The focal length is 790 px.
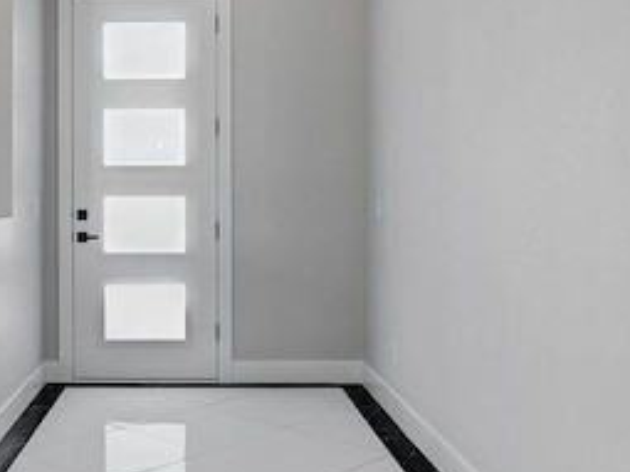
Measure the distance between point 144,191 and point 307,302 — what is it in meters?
1.14

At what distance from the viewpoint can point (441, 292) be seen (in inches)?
128

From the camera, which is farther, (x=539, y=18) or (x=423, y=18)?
(x=423, y=18)

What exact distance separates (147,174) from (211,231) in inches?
19.6

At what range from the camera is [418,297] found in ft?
11.7

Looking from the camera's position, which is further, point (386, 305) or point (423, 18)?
point (386, 305)

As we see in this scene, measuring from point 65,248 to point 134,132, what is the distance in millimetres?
784

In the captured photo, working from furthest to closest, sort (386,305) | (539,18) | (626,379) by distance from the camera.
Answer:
(386,305) → (539,18) → (626,379)

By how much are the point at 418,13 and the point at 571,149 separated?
1525 millimetres

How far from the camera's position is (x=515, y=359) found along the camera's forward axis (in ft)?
8.31

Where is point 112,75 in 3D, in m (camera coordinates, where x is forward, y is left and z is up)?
(4.42, 1.18, 0.93)

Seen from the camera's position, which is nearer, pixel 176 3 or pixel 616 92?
pixel 616 92

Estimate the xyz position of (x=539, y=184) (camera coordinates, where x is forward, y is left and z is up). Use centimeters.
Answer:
(235, -61, 15)

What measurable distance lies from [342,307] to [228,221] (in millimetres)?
826

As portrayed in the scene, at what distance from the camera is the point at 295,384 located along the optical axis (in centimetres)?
464

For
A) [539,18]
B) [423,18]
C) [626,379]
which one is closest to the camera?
[626,379]

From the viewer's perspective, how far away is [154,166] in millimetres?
4470

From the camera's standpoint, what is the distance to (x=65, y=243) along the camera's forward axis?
4.40m

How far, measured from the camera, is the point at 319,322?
467 cm

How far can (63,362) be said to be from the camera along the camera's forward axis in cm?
444

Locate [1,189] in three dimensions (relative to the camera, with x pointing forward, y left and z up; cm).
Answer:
(352, 148, 22)

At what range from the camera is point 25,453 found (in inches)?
127

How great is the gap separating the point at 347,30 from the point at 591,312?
2.89 meters
